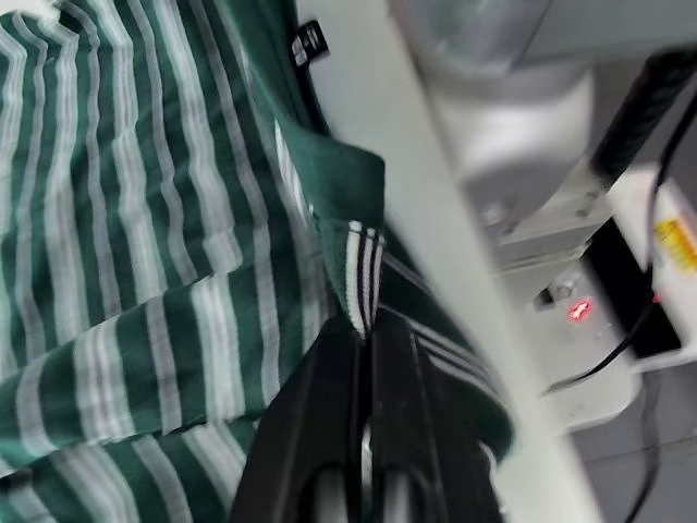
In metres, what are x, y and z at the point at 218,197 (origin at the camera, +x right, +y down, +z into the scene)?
(-0.064, -0.040, 0.154)

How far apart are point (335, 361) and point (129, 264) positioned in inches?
5.05

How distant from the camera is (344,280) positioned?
77 mm

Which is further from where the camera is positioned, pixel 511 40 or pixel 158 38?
pixel 158 38

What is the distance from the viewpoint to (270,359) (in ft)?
0.376

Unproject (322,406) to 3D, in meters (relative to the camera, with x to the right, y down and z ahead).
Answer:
(-0.006, 0.023, 0.061)

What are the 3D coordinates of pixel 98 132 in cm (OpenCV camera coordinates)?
(-14.5, -8.5, 18.5)

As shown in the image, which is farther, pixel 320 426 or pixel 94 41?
pixel 94 41

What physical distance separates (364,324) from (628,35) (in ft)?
0.493

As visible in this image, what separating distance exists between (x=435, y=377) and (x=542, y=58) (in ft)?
0.442

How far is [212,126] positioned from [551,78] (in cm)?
16.7

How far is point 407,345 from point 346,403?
18mm

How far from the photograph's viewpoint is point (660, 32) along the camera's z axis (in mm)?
121

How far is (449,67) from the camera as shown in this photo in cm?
14.9

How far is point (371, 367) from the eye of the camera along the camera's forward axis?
0.067 m

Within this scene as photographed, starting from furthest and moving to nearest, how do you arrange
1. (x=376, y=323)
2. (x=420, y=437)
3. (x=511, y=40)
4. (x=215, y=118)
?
1. (x=215, y=118)
2. (x=511, y=40)
3. (x=376, y=323)
4. (x=420, y=437)

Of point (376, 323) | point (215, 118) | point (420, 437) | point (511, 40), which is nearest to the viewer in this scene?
point (420, 437)

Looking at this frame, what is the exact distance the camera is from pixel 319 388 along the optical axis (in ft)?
0.209

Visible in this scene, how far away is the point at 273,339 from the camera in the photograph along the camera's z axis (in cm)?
11.6

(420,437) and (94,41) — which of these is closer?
(420,437)

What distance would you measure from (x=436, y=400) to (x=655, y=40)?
0.536 feet

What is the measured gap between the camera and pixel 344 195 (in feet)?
0.270

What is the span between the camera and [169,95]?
184 millimetres
